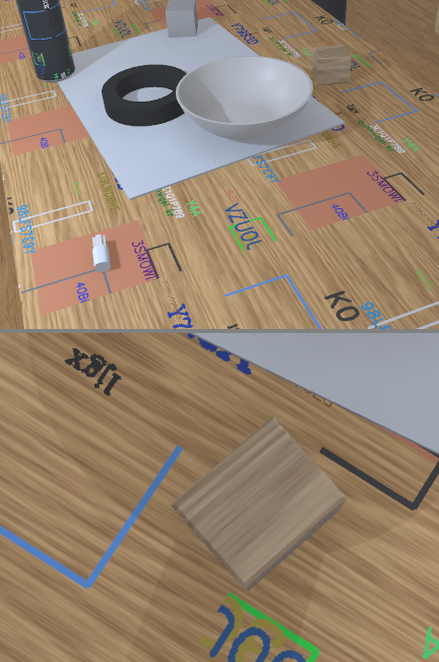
Euclidean distance the block at [259, 504] to the surface at [417, 547] - 0.07 metres.
3D dist the surface at [238, 523] to the surface at [67, 565] - 0.07 metres.
estimated depth of the block at [259, 504] - 0.24 metres.
the surface at [160, 657] distance from viewpoint - 0.27 metres.
distance the surface at [160, 657] to the surface at [412, 513] - 0.10 metres.
nearer of the surface at [238, 523] and the surface at [67, 565] - The surface at [238, 523].
the surface at [412, 513] distance from lens - 0.27 metres.
